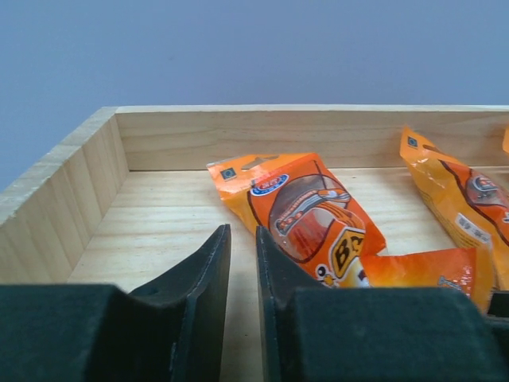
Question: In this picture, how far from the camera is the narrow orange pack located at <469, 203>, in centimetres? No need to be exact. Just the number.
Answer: 18

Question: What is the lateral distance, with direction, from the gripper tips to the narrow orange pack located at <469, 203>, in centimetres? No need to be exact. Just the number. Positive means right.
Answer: 13

